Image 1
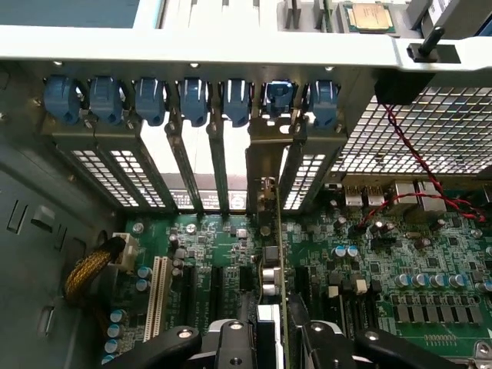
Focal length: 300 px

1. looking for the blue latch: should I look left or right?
Left.
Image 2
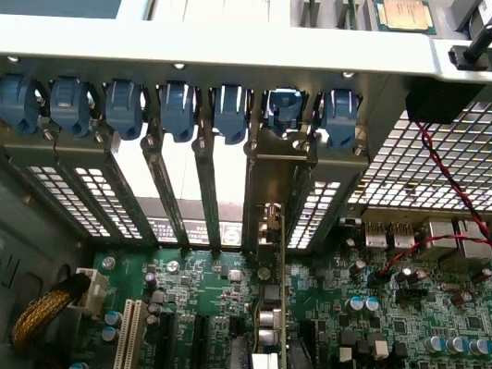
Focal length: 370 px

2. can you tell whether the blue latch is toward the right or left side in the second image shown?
Left.
